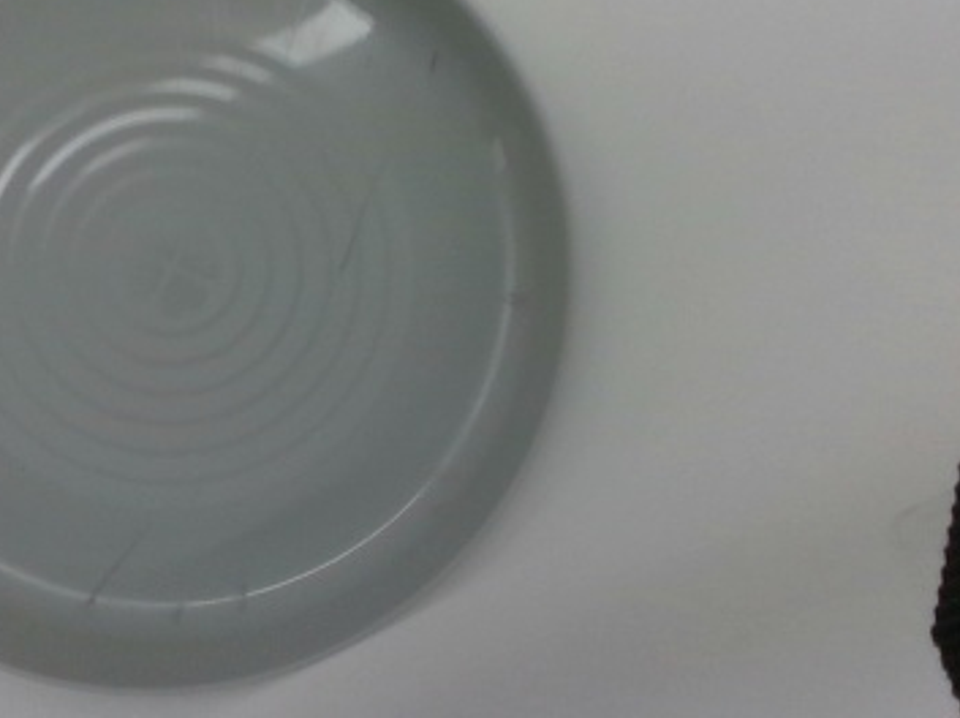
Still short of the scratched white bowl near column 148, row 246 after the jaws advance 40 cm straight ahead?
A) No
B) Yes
A)
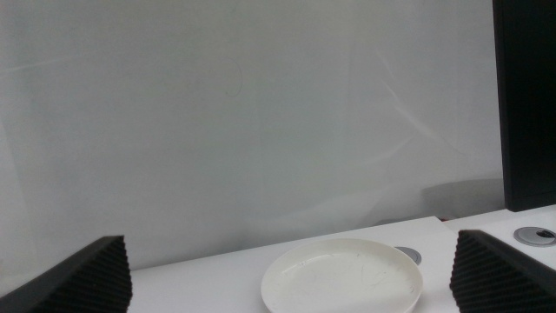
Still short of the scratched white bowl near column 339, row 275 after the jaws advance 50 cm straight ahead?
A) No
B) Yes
A)
